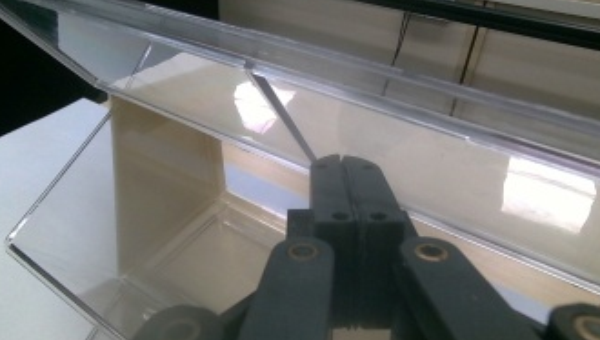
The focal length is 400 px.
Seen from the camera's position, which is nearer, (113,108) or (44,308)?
(113,108)

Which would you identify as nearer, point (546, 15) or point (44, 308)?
point (44, 308)

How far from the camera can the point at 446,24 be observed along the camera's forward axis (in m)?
1.369

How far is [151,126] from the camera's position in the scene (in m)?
0.219

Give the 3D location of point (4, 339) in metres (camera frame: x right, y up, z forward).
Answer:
(-0.261, -0.150, 0.354)

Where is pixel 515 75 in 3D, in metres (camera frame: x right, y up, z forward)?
(0.748, 0.328, 1.347)

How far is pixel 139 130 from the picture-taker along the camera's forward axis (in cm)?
21.9

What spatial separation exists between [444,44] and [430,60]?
78mm

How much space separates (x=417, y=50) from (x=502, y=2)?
319mm

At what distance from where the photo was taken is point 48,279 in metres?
0.169

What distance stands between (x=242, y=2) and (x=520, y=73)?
45.56 inches

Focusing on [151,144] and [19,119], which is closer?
[151,144]

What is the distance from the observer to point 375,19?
4.867 ft

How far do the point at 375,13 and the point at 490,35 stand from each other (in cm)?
41.5

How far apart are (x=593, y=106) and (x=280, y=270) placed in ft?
5.182

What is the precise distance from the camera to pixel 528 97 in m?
1.365

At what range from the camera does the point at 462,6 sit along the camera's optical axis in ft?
3.167

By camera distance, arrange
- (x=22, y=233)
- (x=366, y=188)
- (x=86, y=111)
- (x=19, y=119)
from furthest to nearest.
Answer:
(x=19, y=119)
(x=86, y=111)
(x=22, y=233)
(x=366, y=188)

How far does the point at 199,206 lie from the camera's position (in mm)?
289

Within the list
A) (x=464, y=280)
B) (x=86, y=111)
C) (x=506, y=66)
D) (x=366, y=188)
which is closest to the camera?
(x=464, y=280)

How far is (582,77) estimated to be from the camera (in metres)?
1.257

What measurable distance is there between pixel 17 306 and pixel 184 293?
243 millimetres

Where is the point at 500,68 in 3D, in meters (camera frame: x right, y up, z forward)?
(0.701, 0.356, 1.355)
